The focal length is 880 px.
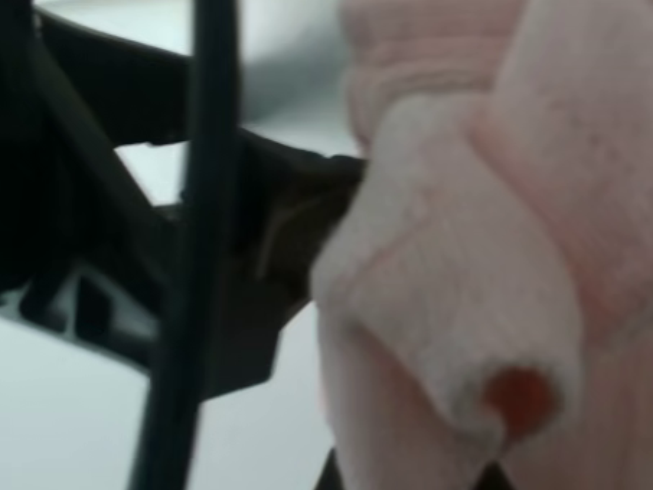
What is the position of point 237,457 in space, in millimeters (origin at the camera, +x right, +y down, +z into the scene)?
(-32, 76, 318)

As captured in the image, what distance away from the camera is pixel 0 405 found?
463 millimetres

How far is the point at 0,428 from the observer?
469 millimetres

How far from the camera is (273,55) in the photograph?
0.273 m

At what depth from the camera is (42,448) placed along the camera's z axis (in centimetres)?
43.7

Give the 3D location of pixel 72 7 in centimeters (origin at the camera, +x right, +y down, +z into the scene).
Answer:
(-9.8, -9.2, 35.3)

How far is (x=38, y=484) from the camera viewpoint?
0.449 meters

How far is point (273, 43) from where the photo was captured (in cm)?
27.3

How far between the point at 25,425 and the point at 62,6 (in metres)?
0.208

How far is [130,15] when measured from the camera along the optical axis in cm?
32.7

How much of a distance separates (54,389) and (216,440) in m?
0.123

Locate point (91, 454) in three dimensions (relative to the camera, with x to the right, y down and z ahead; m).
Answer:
(-0.104, 0.094, 0.401)

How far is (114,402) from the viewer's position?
0.377m

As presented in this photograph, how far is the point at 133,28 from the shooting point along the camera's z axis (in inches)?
12.86
